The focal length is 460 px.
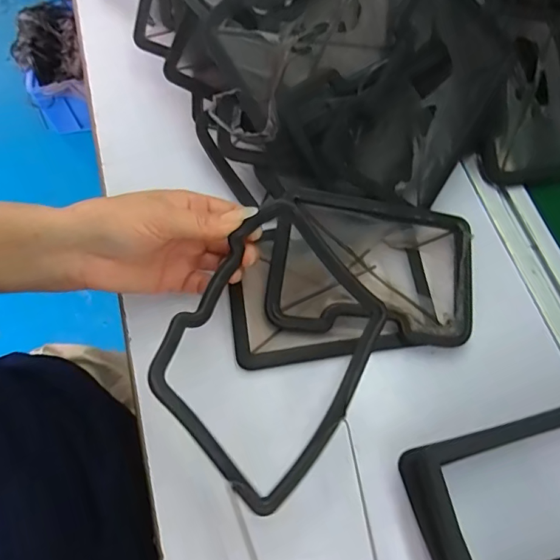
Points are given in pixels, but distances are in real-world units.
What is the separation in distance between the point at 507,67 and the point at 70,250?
332 mm

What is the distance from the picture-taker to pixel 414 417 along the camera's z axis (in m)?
0.318

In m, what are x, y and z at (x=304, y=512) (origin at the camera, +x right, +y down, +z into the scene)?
(0.016, 0.147, 0.290)

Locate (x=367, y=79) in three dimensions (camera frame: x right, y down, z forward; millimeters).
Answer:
(61, -142, 324)

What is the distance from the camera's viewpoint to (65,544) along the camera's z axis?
274 mm

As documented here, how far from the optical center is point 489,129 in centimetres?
37.9

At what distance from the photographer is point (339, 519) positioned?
28.7cm

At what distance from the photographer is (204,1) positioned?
13.64 inches

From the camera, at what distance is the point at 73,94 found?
50.39 inches

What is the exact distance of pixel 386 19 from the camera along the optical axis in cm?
32.0

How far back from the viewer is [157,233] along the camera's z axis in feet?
0.921

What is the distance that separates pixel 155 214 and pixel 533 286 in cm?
28.2

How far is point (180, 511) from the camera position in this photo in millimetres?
294

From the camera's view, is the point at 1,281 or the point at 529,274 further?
the point at 529,274

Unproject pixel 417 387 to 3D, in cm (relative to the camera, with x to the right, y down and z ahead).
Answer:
(9.7, 7.6, 32.5)

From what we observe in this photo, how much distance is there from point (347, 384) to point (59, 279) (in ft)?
0.633

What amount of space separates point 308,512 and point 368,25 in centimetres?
33.1

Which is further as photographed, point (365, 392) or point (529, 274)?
point (529, 274)

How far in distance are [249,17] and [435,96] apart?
0.478 ft

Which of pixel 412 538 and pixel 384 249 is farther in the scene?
pixel 384 249

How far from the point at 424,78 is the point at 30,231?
288mm
